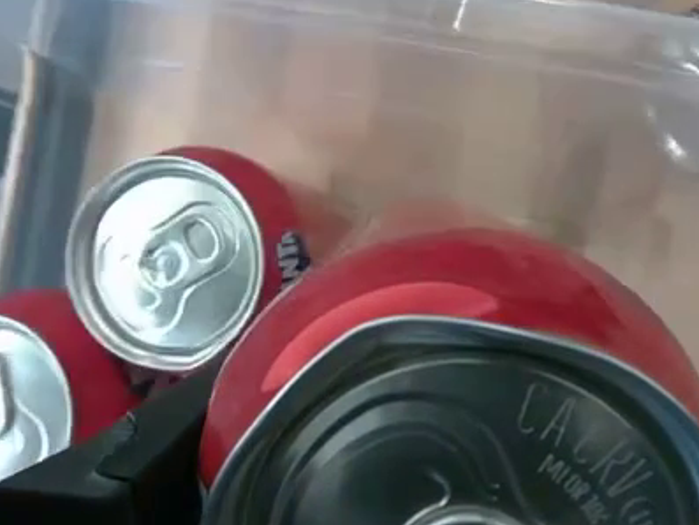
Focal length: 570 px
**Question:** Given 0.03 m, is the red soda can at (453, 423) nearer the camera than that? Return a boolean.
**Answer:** False

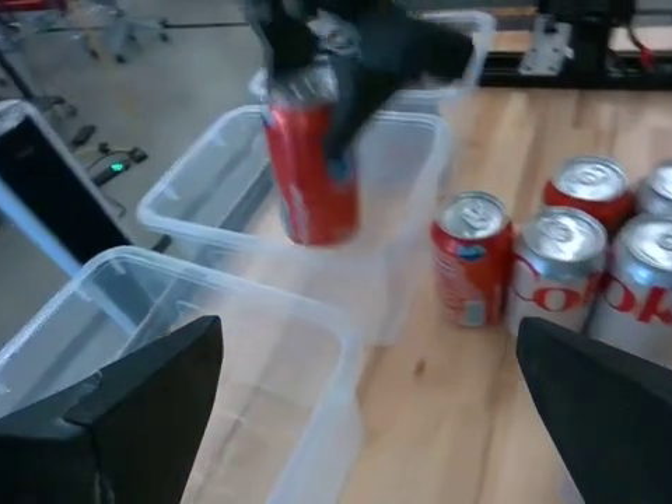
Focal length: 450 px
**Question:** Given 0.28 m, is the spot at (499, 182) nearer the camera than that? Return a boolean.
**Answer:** False

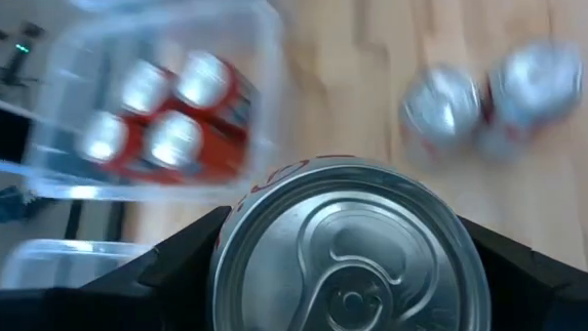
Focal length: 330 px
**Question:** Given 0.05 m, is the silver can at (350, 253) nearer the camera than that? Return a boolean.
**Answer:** False

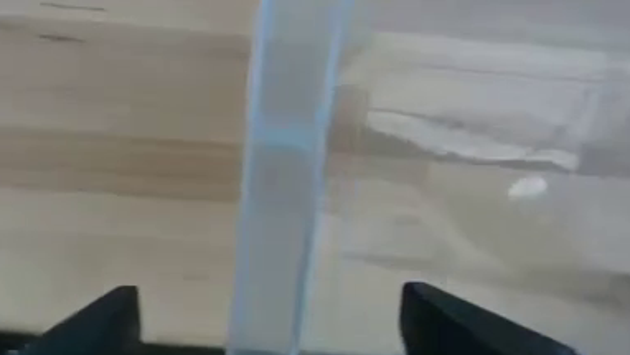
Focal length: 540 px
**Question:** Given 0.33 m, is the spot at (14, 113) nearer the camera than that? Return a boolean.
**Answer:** True

